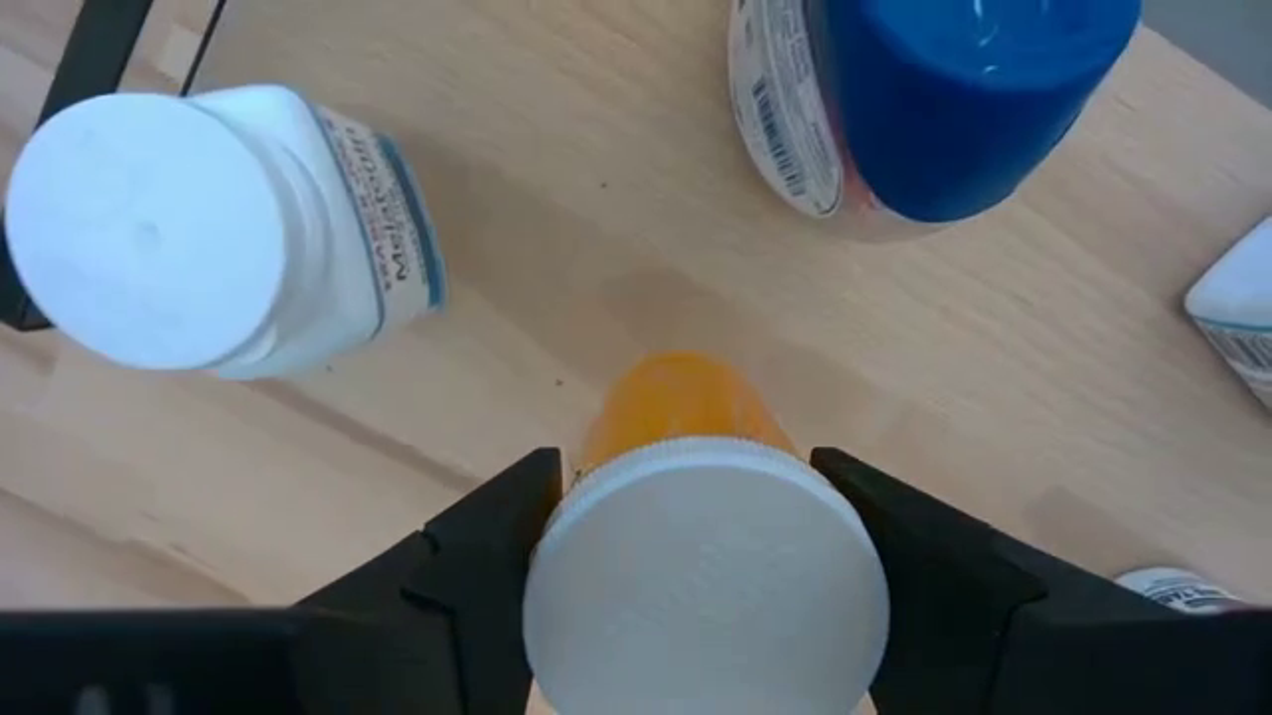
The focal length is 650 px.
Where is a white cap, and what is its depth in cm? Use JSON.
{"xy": [708, 588], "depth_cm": 7.4}
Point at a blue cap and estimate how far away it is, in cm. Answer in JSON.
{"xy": [960, 78], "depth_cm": 8.9}
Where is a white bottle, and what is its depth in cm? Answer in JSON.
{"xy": [223, 245], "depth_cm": 9.5}
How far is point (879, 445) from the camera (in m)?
0.190
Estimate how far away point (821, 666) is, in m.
0.076
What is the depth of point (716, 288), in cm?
18.0
